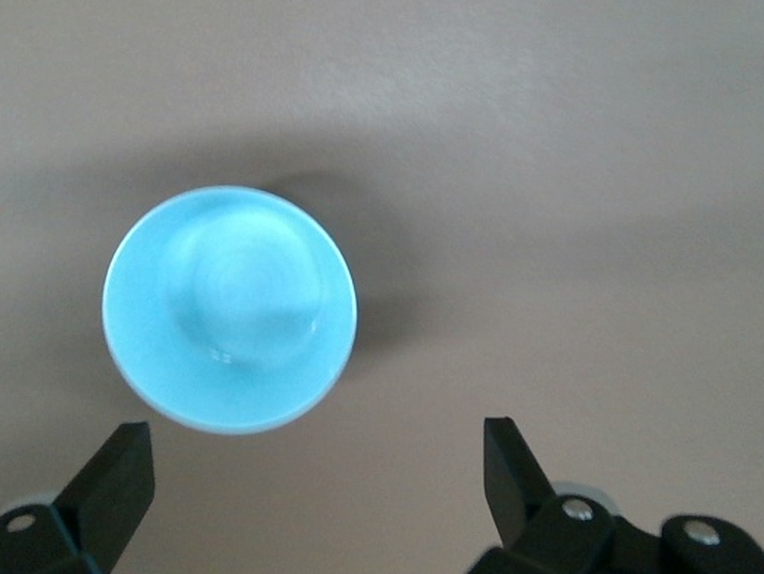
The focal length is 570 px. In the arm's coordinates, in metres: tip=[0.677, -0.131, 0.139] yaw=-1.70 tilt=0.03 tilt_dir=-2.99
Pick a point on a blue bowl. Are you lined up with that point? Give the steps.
Blue bowl: pixel (230, 293)
Spot straight below the gripper: (330, 304)
Error right in the image: about -0.055 m
Error up in the image: about 0.002 m
Image right, in the arm's axes = (cos(yaw), sin(yaw)) = (cos(-1.70), sin(-1.70)) = (-0.129, -0.992)
Image up, in the arm's axes = (-sin(yaw), cos(yaw)) = (0.992, -0.129)
Move = error right * image right + error up * image up = -0.055 * (-0.129, -0.992) + 0.002 * (0.992, -0.129) = (0.009, 0.054) m
Target = tip + move = (0.677, -0.131) + (0.009, 0.054) = (0.686, -0.077) m
Distance to move = sqrt(0.009^2 + 0.054^2) = 0.055 m
Lined up (within 0.02 m)? 0.055 >= 0.02, so no
